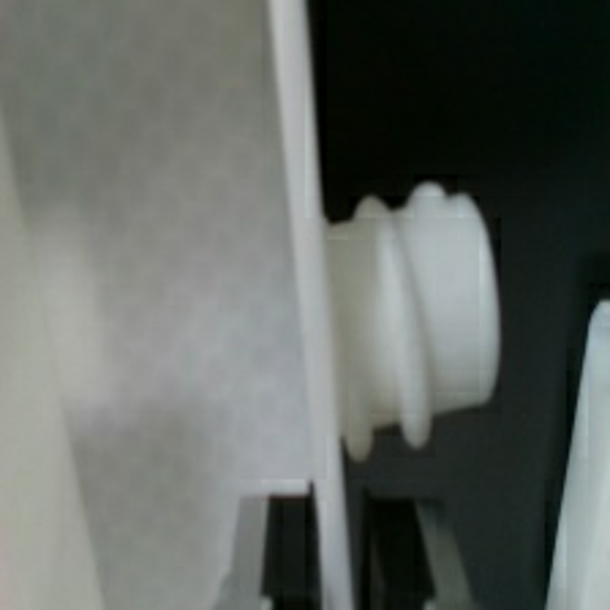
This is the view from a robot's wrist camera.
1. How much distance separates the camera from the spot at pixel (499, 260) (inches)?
4.2
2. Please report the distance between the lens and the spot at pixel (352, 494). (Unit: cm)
11.7
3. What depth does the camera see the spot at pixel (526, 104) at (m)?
0.099
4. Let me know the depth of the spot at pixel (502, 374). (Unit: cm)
11.2
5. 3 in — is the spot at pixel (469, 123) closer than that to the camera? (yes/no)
no
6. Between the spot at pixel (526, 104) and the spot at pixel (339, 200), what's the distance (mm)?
45
